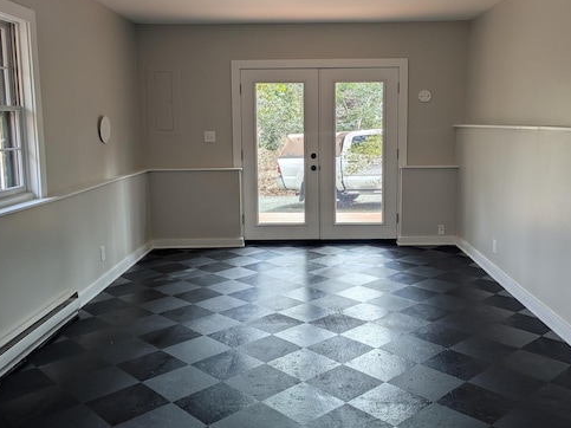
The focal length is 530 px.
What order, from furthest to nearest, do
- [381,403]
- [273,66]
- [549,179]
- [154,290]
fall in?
[273,66] > [154,290] > [549,179] > [381,403]

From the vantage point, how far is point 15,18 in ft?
10.4

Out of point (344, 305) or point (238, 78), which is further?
point (238, 78)

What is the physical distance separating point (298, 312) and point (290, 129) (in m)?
2.43

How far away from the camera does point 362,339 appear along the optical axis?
3266 millimetres

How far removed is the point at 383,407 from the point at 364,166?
3427 mm

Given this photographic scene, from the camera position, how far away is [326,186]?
18.6 ft

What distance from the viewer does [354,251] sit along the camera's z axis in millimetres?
5396

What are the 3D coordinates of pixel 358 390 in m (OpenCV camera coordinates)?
(0.36, 0.87, 2.67)

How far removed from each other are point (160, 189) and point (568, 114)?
393 cm

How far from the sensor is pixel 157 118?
220 inches

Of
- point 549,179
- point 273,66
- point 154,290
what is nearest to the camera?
point 549,179

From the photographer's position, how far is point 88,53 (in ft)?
13.8

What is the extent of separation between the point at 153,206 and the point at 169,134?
0.78 meters

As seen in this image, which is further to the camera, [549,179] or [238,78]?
[238,78]

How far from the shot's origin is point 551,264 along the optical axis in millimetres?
3412

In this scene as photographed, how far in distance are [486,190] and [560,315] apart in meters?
1.58

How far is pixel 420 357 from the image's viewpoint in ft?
9.90

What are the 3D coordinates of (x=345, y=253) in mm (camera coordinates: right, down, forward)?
(600, 392, 5306)

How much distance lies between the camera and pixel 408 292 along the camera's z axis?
412cm

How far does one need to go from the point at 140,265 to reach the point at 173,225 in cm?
78

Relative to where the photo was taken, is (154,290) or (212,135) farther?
(212,135)

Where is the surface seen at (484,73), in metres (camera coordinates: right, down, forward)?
(1.83, -1.29, 4.82)
